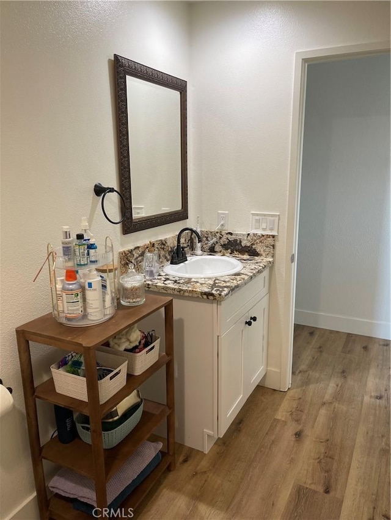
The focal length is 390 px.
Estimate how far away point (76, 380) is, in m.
1.34
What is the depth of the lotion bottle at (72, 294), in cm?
130.7
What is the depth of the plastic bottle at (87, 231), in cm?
143.9
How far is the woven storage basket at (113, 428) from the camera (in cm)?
148.6
